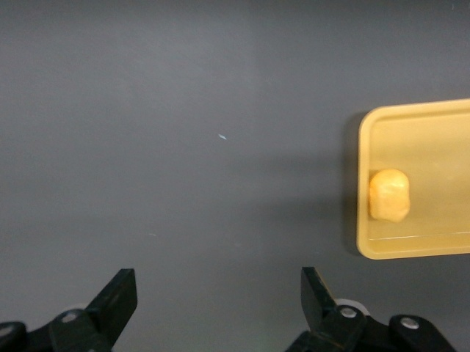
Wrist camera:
How big is the potato along its longest side? (in meters)
Answer:
0.083 m
distance camera the tray
(in meters)
Answer:
0.496 m
